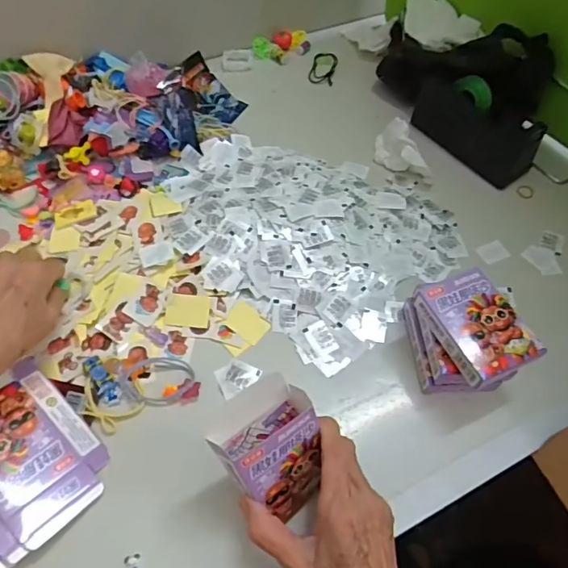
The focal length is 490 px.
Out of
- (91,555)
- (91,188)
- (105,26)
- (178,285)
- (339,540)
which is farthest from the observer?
(105,26)

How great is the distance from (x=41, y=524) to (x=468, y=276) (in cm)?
39.2

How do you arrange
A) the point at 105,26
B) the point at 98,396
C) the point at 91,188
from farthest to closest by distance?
the point at 105,26
the point at 91,188
the point at 98,396

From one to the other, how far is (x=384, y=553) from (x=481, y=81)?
1.574 feet

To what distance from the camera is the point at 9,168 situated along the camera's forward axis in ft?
1.783

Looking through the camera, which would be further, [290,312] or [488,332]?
[290,312]

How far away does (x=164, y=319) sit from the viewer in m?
0.466

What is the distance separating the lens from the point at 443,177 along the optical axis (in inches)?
23.06

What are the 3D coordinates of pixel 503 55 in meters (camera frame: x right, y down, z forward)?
(0.247, -0.257, 0.554)

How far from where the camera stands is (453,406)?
43.8cm

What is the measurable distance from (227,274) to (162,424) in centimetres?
15.3

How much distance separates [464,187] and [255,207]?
0.252 metres

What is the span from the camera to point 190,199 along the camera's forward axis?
530 millimetres

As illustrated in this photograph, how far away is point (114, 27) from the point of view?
29.83 inches

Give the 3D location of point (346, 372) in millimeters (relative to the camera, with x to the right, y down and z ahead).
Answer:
(58, 82, 455)

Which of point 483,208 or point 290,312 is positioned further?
point 483,208

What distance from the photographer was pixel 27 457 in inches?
15.03

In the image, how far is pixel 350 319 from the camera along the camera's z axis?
18.90 inches

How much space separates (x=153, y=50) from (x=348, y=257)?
539 millimetres

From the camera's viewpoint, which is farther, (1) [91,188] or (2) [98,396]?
(1) [91,188]

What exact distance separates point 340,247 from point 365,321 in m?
0.078

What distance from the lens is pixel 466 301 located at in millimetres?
415

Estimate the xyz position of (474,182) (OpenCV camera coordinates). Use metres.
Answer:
(0.225, -0.120, 0.582)
